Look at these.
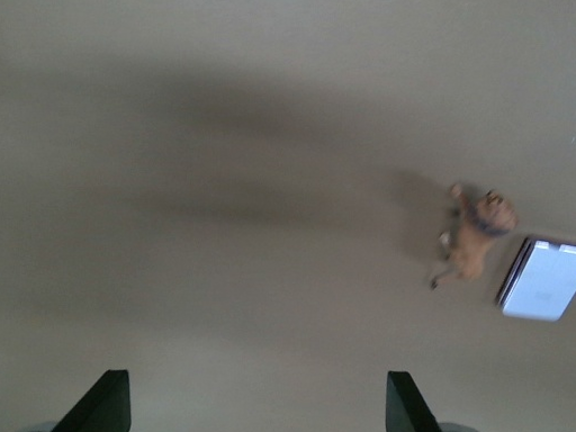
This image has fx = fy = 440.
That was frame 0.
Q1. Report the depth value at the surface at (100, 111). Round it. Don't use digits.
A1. thirty-six centimetres

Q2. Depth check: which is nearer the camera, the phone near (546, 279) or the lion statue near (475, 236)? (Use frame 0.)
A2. the lion statue

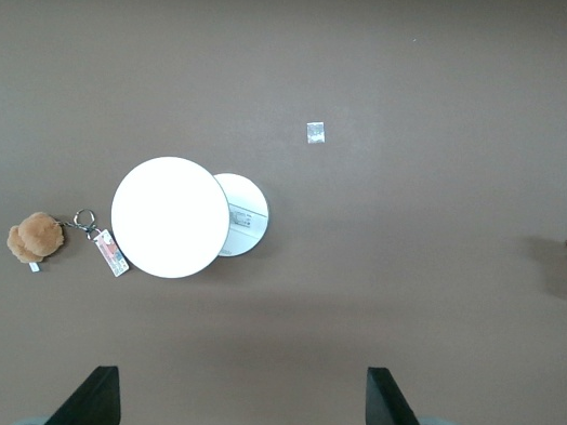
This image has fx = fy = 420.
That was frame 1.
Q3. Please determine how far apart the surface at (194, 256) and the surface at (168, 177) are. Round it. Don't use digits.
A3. eight centimetres

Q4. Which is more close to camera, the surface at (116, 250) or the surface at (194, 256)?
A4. the surface at (194, 256)

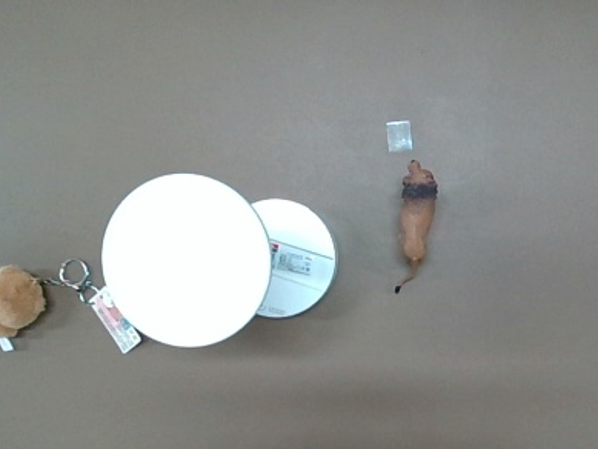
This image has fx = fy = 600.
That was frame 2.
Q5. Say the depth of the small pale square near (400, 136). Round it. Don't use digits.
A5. sixty-one centimetres

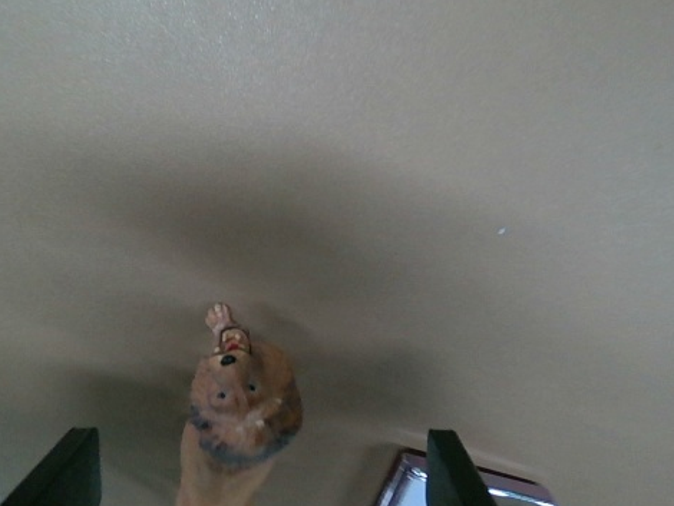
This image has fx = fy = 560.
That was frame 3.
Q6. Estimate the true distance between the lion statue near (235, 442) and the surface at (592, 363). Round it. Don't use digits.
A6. seventeen centimetres

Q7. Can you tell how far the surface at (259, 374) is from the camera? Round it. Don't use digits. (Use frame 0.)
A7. forty-nine centimetres

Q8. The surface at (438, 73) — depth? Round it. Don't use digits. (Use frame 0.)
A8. thirty-six centimetres

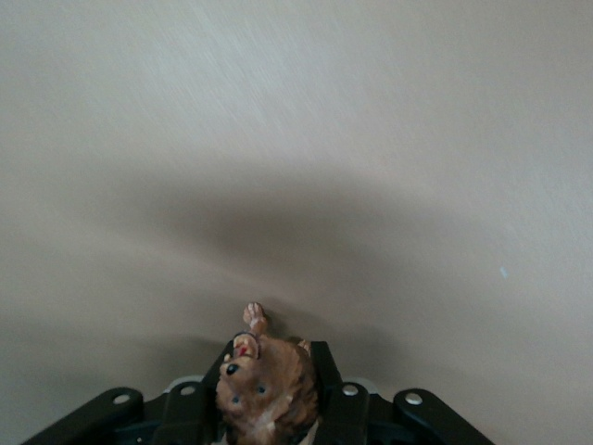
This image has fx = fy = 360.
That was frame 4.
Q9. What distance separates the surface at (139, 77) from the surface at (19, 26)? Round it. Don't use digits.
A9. five centimetres

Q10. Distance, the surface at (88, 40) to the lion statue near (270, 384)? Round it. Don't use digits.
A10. fifteen centimetres

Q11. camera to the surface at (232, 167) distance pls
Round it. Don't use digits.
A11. fifteen centimetres

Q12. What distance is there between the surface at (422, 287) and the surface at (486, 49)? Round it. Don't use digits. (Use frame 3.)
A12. nine centimetres

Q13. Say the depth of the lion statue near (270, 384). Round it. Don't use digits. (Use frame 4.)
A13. eleven centimetres

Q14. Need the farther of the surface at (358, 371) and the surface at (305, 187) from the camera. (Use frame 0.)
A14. the surface at (358, 371)

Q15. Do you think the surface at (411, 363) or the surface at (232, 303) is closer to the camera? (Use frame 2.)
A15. the surface at (232, 303)

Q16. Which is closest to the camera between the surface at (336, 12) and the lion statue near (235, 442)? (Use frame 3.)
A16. the lion statue near (235, 442)

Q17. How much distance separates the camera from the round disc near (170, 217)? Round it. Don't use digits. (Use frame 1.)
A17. forty centimetres

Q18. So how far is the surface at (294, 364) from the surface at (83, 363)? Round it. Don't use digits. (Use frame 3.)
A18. eight centimetres

